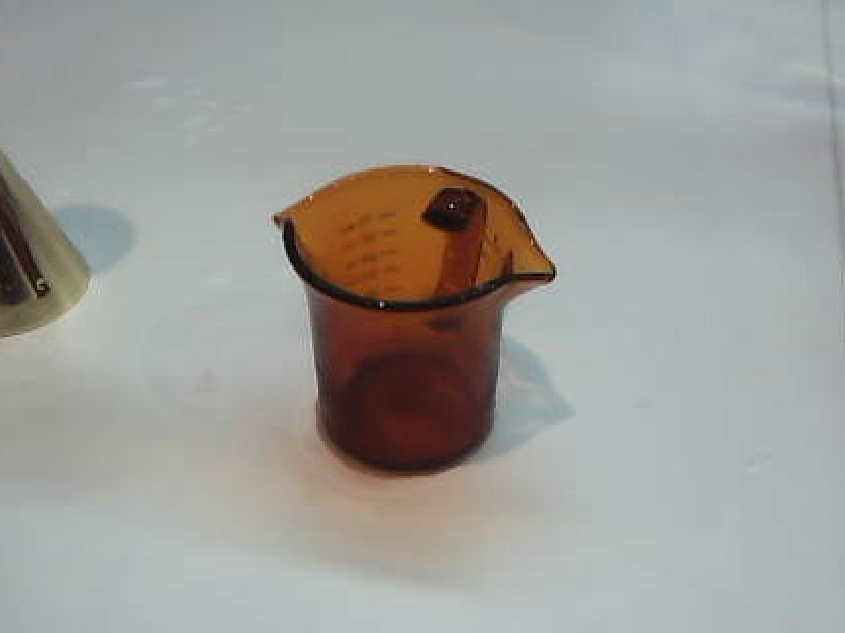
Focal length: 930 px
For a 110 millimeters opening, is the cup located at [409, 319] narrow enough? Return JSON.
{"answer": true}
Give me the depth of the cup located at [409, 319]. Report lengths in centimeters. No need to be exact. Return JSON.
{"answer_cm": 21}
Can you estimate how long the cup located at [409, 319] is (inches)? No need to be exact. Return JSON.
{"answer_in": 3}
